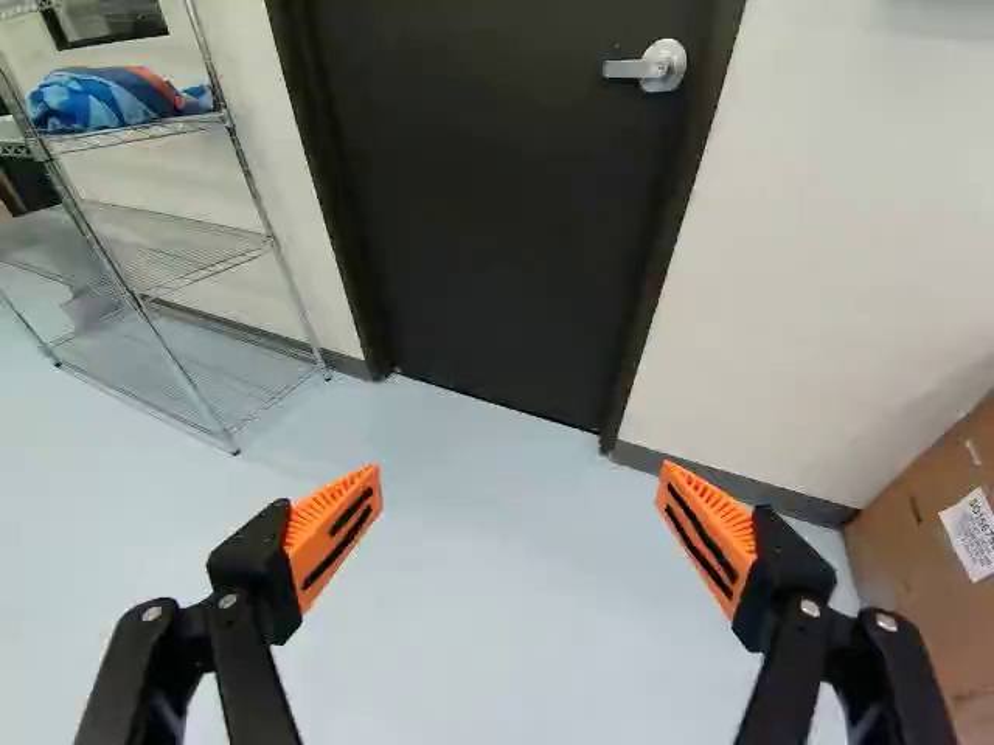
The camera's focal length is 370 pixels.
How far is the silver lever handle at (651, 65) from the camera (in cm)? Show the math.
Physical size ≈ 14.7 cm
Edge pixels: (603, 65), (685, 65)
Apparent size = 685 − 603 = 82 px
Depth = focal length × physical size ÷ apparent size = 370 × 14.7 ÷ 82 = 66.3 cm
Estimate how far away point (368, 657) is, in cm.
76.6
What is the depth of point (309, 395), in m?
1.362
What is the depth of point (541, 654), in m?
0.783
